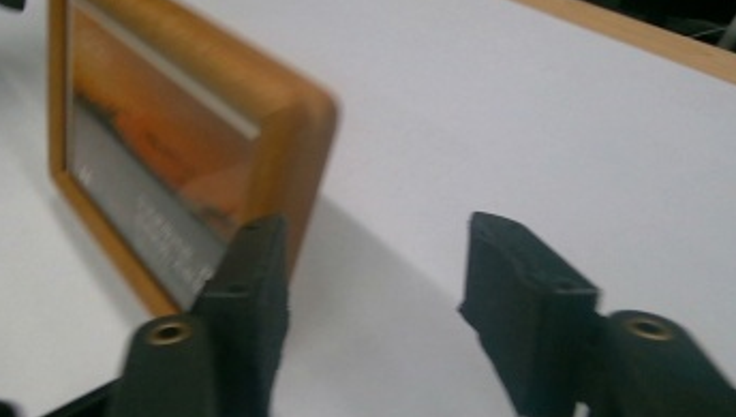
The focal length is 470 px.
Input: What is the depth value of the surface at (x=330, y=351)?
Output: 197mm
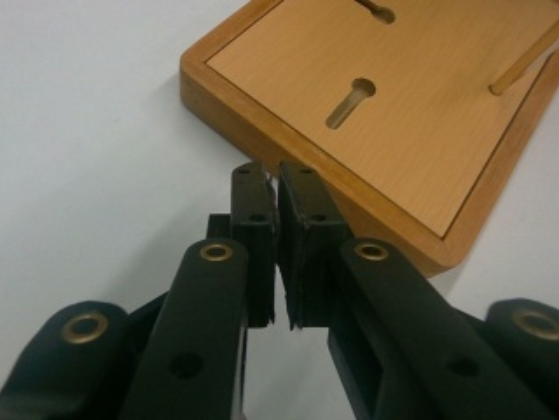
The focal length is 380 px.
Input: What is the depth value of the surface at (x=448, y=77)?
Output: 163mm
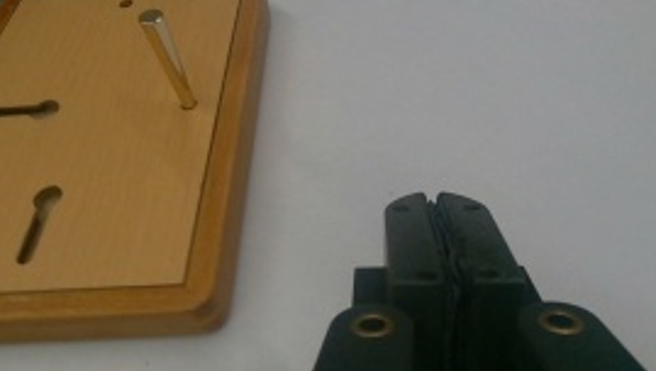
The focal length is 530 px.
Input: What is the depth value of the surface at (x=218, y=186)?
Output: 187mm
